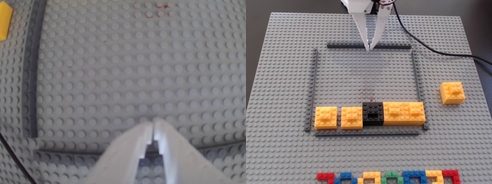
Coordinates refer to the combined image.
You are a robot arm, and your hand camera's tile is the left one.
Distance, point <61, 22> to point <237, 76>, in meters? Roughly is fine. 0.21 m
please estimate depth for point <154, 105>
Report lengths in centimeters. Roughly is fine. 14 cm
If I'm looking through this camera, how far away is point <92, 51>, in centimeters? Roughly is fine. 16 cm
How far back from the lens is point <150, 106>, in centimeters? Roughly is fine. 14 cm
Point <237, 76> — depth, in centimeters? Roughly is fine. 14 cm
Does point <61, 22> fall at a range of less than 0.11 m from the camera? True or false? false
